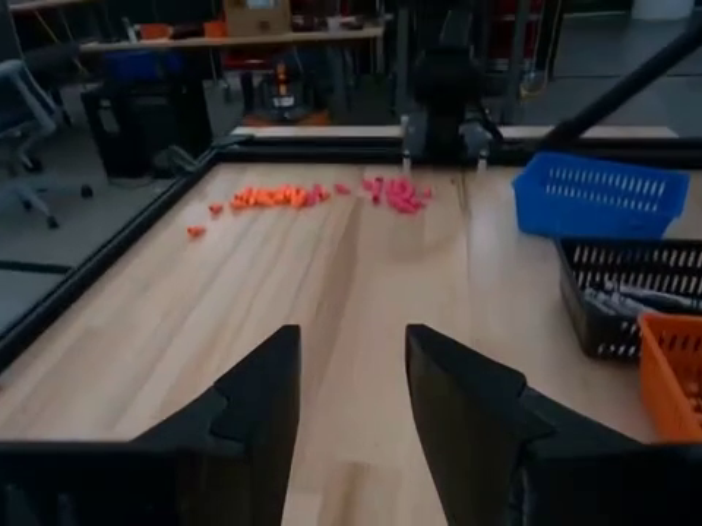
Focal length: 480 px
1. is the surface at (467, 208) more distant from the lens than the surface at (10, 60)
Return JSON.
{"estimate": false}
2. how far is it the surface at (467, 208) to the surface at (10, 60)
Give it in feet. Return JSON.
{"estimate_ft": 8.5}
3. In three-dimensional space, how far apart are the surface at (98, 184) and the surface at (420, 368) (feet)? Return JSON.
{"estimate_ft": 10.4}
